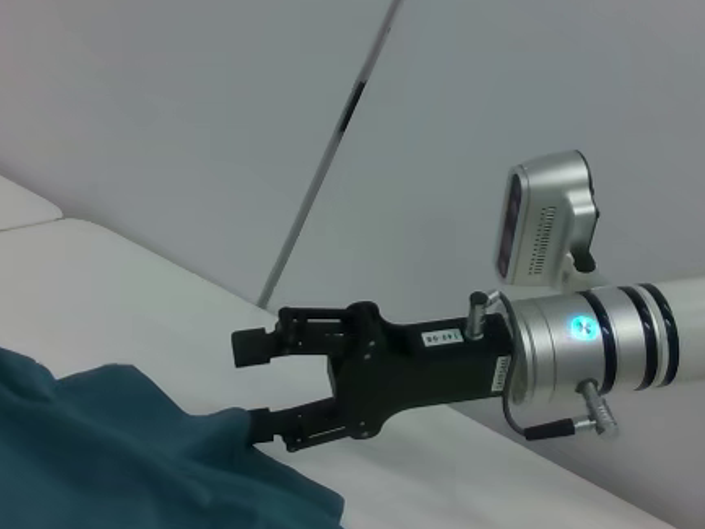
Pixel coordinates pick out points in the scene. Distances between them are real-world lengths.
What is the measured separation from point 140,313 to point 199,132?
0.178 meters

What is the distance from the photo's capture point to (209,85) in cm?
78.4

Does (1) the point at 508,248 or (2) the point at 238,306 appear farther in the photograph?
(2) the point at 238,306

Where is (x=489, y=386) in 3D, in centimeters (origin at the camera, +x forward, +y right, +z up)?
(51.8, 7.0, -6.3)

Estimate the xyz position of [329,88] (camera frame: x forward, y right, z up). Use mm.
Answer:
(760, -17, 136)

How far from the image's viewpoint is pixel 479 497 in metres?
0.651

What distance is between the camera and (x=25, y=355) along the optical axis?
0.555m

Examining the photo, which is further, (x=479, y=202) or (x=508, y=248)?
(x=479, y=202)

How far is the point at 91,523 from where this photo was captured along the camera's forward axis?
0.408m

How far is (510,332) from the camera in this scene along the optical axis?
513mm

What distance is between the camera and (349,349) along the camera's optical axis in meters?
0.505

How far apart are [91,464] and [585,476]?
0.450 metres

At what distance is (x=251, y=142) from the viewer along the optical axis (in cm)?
78.6

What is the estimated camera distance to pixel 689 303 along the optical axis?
1.701ft

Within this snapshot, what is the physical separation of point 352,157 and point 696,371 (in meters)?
0.333

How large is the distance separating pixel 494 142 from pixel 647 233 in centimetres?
12.6

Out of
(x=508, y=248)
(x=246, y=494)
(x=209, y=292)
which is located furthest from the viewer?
(x=209, y=292)

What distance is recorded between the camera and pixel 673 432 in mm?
764

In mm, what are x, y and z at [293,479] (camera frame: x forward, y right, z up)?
(535, -32, -115)

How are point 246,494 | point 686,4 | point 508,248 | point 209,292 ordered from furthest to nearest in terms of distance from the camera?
1. point 209,292
2. point 686,4
3. point 508,248
4. point 246,494

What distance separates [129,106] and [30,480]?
0.442 metres

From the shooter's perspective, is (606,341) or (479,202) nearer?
(606,341)

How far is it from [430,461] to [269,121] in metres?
0.292
